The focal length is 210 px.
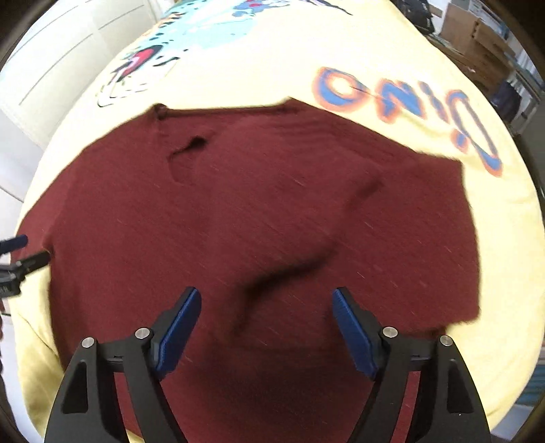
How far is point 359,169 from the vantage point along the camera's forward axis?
0.535ft

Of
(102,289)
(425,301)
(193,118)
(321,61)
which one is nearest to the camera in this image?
(425,301)

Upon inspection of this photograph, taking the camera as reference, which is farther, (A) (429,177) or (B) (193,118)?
(B) (193,118)

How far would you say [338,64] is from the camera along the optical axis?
245mm

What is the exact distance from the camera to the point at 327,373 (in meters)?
0.13

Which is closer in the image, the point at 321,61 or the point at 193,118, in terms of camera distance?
the point at 193,118

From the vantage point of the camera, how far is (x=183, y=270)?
16.0 centimetres

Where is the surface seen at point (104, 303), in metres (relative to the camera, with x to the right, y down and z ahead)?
(-0.177, 0.076, 0.167)

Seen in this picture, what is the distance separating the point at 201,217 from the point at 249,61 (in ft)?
0.95

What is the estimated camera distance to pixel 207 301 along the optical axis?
0.15 m

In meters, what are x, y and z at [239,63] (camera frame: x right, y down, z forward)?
(-0.049, -0.280, 0.265)

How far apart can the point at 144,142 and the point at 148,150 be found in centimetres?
1.8

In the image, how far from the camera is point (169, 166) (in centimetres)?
19.0

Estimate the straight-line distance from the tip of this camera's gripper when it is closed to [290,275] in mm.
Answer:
25

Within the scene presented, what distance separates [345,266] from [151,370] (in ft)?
0.45

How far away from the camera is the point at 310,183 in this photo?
0.542ft

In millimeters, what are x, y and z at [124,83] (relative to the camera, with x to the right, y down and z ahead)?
(-350, -361, 321)

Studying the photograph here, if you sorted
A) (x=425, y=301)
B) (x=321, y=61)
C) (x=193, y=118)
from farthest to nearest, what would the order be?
1. (x=321, y=61)
2. (x=193, y=118)
3. (x=425, y=301)

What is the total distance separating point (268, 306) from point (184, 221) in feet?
0.33

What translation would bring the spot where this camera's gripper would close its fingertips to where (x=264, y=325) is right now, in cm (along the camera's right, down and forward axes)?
(-0.5, 3.2, 1.6)

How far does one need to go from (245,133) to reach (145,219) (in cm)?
12.9

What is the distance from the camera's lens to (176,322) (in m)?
0.08

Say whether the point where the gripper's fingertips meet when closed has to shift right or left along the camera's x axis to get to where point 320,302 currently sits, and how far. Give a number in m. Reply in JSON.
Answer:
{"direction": "right", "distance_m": 0.036}

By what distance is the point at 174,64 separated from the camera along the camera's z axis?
0.30 m

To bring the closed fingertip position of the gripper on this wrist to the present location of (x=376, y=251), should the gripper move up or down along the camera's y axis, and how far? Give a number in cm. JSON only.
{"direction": "up", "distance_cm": 2.3}

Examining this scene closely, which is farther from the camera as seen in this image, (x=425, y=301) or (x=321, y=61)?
(x=321, y=61)

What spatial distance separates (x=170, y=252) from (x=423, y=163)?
0.24 m
